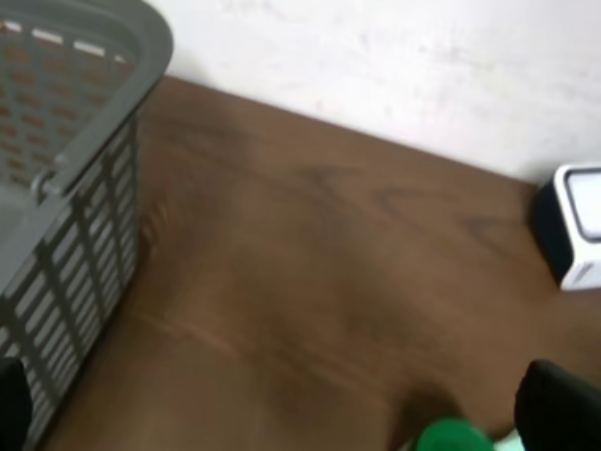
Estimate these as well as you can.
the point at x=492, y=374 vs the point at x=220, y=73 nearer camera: The point at x=492, y=374
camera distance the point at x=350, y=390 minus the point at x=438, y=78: -11.4 cm
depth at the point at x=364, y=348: 51.7 cm
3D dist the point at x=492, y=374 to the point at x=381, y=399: 11.8 cm
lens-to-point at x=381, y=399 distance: 49.1 cm
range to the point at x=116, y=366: 46.9 cm
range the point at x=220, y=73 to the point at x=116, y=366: 40.4 cm
